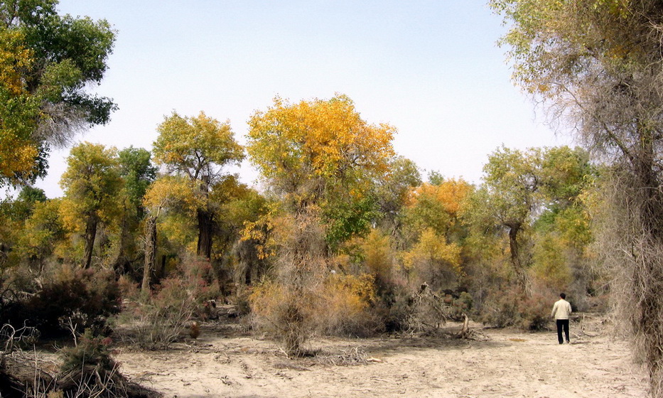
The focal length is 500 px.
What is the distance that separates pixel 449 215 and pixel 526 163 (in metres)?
12.0

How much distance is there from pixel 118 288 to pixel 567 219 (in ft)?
73.5

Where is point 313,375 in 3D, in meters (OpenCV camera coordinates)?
(-0.39, 3.85, 10.95)

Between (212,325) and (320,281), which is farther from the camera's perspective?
(212,325)

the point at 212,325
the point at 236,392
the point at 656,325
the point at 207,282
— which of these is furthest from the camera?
the point at 207,282

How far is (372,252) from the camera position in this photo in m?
22.1

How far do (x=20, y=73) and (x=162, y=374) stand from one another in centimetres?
878

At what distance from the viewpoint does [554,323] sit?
76.6 feet

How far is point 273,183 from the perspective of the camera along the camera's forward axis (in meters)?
14.7

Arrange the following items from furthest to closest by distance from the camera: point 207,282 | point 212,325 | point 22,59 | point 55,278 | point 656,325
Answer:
point 207,282
point 212,325
point 55,278
point 22,59
point 656,325

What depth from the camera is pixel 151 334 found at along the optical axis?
1282cm

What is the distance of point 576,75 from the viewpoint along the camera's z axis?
26.0ft

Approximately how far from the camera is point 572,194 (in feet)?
85.3

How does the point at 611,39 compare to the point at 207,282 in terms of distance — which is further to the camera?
the point at 207,282

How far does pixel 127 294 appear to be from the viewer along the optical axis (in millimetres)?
17109

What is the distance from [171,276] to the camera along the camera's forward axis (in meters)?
21.4

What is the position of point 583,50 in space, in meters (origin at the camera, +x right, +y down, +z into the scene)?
(3.80, -2.24, 7.55)

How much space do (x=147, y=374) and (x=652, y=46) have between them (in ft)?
32.9

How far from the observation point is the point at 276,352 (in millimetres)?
13234

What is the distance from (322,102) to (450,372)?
886 cm

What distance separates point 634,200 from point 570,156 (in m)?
20.0

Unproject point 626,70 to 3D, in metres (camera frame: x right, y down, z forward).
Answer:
(4.26, -1.87, 7.26)

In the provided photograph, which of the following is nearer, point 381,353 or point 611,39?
point 611,39
